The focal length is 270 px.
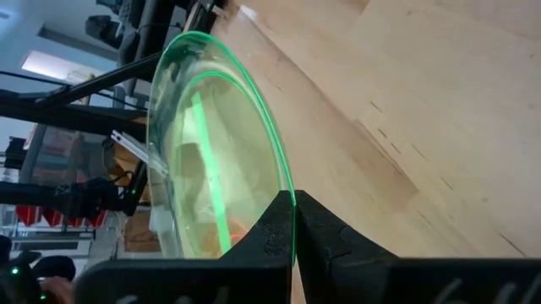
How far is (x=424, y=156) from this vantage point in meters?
0.169

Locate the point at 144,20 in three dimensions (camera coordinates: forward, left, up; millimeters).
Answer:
(760, 348, 375)

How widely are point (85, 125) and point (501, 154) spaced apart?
2.086ft

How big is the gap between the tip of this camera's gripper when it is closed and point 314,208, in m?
0.021

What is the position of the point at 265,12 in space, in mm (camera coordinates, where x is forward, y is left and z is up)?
(361, 5, 188)

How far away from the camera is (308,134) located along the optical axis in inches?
10.00

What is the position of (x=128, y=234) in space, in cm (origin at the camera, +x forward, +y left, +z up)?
(249.0, 128.4, -72.6)

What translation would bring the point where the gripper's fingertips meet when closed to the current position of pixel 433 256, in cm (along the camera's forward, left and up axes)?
(4.6, -8.3, -3.9)

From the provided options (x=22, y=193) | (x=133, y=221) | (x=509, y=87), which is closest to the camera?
(x=509, y=87)

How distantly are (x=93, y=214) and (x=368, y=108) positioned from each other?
29.82 inches

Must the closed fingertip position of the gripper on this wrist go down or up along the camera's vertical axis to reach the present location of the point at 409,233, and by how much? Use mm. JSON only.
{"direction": "down", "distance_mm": 30}

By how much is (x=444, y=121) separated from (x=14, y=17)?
5.274 meters

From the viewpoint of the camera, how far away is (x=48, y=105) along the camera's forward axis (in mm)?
494

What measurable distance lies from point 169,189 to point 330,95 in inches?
6.06

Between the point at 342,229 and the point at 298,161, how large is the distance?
7.38 inches

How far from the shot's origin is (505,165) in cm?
13.6

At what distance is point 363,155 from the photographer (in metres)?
0.204

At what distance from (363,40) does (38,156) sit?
121.2cm

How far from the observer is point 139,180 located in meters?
0.701

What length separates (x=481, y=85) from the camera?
15.0cm

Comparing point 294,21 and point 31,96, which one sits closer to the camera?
point 294,21

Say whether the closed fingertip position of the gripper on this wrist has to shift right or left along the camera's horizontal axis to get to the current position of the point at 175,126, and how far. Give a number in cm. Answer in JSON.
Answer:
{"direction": "left", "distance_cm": 7.6}

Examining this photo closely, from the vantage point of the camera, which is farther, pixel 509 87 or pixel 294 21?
pixel 294 21

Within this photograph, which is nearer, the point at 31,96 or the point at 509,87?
the point at 509,87

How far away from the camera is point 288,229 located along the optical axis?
72mm

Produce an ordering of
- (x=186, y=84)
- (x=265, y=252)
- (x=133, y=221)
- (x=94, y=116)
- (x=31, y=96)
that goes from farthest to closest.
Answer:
1. (x=133, y=221)
2. (x=94, y=116)
3. (x=31, y=96)
4. (x=186, y=84)
5. (x=265, y=252)

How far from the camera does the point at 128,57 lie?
778 millimetres
